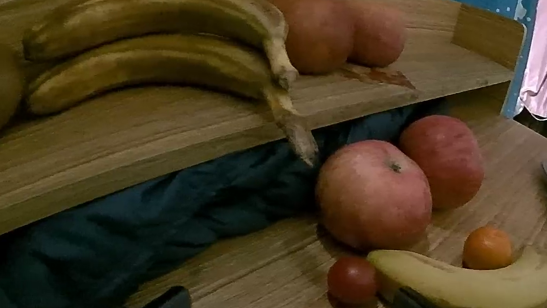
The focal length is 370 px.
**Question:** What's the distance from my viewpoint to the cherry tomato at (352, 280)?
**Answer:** 16.8 centimetres

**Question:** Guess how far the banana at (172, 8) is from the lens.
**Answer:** 17.3 centimetres

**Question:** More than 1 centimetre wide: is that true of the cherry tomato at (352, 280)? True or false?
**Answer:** true

